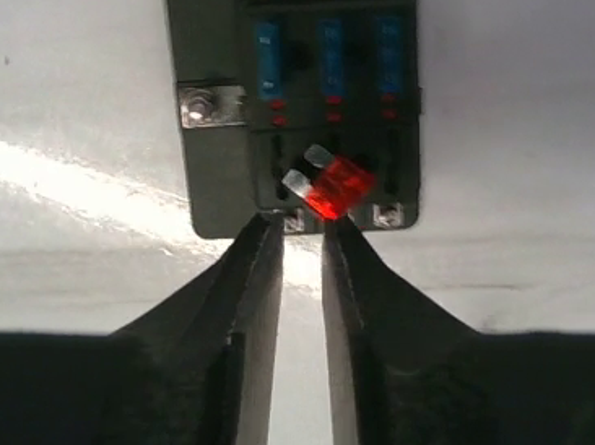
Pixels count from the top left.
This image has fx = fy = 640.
The real-world width of the loose red fuse near 338,182 is close to 2 centimetres.
The loose red fuse near 338,182 and the fuse box near 293,82 are 3 centimetres apart.
